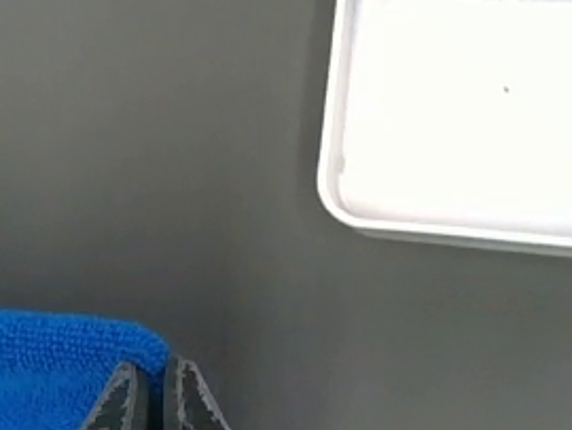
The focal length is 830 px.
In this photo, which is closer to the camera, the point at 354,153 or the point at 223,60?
the point at 354,153

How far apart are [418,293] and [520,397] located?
2.02 inches

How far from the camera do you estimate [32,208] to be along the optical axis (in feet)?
1.130

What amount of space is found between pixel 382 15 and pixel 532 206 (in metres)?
0.088

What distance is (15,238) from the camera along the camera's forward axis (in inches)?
13.48

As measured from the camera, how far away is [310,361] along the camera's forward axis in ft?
1.041

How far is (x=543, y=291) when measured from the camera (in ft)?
1.029

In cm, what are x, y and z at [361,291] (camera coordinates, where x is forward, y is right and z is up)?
(32.1, 2.8, -2.9)

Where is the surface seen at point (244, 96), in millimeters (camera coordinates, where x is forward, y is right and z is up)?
(344, -18, 48)

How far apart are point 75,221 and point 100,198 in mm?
14

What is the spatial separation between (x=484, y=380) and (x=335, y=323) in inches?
2.25

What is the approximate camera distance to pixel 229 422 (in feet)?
1.035

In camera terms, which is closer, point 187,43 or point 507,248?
point 507,248

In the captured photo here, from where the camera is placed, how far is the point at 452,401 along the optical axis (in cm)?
30.9

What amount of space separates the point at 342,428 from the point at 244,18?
0.171 metres

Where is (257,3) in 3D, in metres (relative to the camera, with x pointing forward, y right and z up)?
(0.352, -0.013, 0.088)

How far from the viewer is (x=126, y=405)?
0.114 metres

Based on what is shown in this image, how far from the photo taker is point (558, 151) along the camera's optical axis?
0.994 feet

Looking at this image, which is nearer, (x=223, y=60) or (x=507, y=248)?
(x=507, y=248)

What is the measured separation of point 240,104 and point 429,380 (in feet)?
0.431

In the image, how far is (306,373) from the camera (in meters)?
0.317
